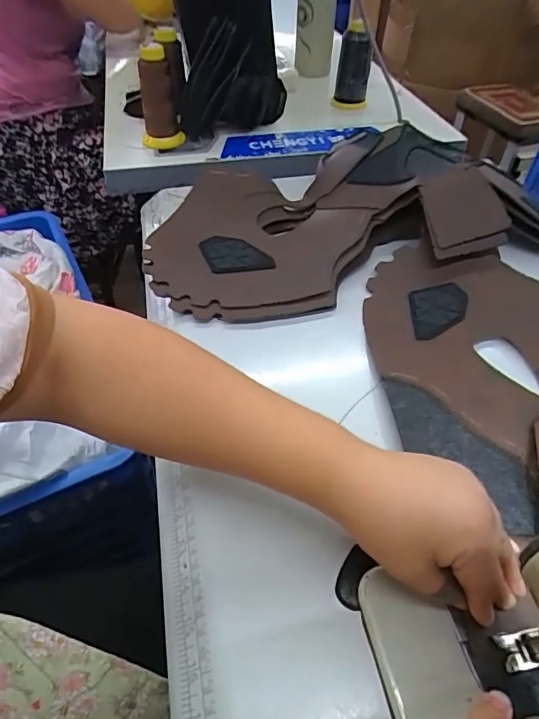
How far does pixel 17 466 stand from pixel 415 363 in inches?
16.36

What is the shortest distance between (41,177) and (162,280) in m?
0.67

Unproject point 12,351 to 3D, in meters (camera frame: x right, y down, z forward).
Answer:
(-0.135, -0.004, 0.244)

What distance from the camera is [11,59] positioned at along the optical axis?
2.885ft

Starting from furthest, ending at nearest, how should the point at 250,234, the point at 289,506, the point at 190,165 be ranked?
1. the point at 190,165
2. the point at 250,234
3. the point at 289,506

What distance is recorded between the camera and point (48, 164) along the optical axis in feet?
3.12

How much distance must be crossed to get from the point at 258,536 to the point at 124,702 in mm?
221

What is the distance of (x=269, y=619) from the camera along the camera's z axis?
11.57 inches

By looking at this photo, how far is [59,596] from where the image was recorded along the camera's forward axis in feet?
2.03

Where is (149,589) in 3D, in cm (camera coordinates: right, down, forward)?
(-16.6, 31.7, 64.3)

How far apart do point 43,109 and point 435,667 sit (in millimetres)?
1092

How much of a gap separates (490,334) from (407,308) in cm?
8.1

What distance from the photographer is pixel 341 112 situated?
0.76m

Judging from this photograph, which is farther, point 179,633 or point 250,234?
point 250,234

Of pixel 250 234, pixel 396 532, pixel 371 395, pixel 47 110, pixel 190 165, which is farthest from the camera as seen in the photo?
pixel 47 110

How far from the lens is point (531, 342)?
432mm

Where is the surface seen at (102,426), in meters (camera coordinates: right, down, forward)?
(-0.105, 0.042, 0.294)

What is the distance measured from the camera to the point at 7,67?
88.4cm

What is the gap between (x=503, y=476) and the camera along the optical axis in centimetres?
35.8

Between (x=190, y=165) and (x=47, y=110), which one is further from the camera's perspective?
(x=47, y=110)

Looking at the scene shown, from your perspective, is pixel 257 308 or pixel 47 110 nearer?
pixel 257 308

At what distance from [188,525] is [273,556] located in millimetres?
66

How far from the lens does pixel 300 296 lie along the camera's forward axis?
0.47 meters
